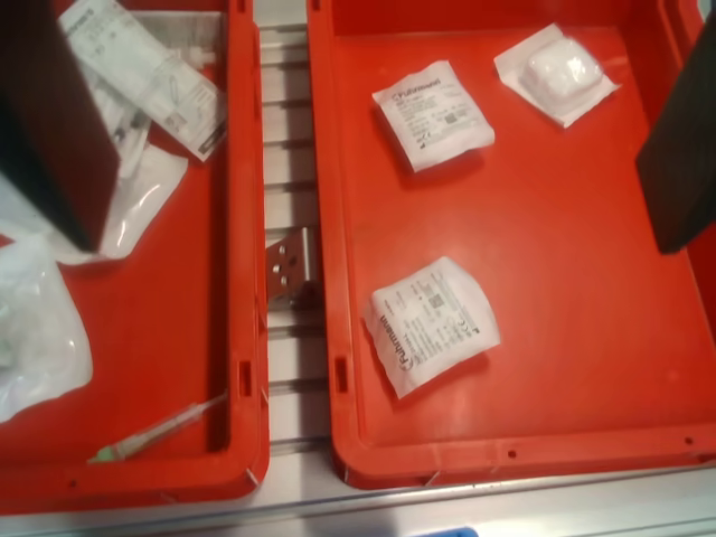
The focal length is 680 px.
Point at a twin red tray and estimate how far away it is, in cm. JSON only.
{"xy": [134, 477], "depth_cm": 36.9}
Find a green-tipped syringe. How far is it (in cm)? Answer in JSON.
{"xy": [158, 432], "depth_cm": 45.0}
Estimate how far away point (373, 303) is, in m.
0.472
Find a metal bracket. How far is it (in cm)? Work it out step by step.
Position in the image: (291, 266)
Edge pixels: (293, 233), (293, 307)
Apparent span = 307 - 233 = 74 px
Real span ≈ 5.5 cm
Depth = focal length · real span / apparent span = 680 · 5.5 / 74 = 50.5 cm
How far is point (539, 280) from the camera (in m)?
0.507
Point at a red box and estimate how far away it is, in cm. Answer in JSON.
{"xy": [516, 453], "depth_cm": 38.2}
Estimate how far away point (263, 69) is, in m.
0.584
